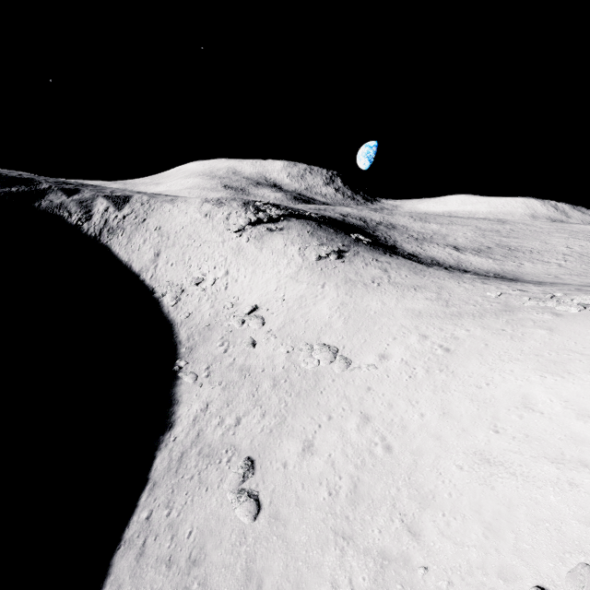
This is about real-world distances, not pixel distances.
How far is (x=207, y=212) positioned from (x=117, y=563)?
1616 inches

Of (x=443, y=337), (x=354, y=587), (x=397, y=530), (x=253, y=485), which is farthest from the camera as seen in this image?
(x=443, y=337)

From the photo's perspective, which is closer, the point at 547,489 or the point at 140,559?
the point at 547,489

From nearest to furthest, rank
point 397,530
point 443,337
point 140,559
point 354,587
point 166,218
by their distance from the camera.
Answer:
point 354,587 < point 397,530 < point 140,559 < point 443,337 < point 166,218

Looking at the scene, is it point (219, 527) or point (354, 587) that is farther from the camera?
point (219, 527)

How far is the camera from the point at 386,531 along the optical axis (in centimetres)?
983

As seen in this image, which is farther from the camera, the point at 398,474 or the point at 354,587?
the point at 398,474

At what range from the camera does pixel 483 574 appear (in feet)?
25.5

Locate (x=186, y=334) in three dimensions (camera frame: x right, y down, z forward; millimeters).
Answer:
(-10465, 3785, 28500)

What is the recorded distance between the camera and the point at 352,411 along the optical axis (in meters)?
16.1

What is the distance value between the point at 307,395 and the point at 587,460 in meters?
12.4

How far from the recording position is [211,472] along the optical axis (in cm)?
1421

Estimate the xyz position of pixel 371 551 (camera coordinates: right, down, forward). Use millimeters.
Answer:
(2444, 8152, 9367)

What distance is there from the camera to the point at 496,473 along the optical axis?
1022 centimetres

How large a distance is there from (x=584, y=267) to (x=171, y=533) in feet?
184

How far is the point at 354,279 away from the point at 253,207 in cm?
2188

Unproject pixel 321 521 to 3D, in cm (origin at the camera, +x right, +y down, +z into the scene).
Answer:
(96, 830, 1082)

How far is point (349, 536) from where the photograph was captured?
10047 mm

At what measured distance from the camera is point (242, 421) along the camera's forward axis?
57.4 ft

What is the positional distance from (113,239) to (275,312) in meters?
25.9

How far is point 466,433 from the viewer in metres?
12.3

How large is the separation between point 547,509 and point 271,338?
19.9 metres

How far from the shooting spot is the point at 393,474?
11.9m
